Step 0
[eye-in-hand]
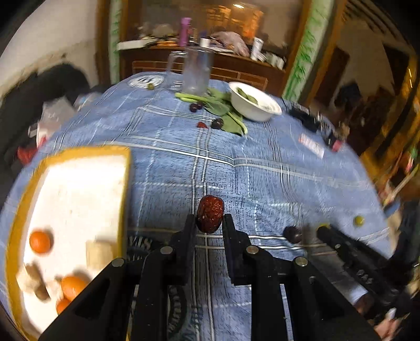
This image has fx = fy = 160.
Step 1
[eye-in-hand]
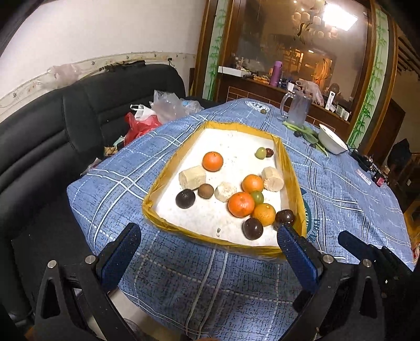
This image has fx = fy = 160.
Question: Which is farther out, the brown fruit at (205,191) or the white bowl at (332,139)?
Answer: white bowl

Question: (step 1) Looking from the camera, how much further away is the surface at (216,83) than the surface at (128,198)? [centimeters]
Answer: 110.7

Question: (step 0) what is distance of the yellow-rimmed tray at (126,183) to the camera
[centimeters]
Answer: 16.4

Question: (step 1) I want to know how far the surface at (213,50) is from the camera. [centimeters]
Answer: 121.9

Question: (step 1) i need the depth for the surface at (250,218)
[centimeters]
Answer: 19.2

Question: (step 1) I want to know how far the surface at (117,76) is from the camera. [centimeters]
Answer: 74.5

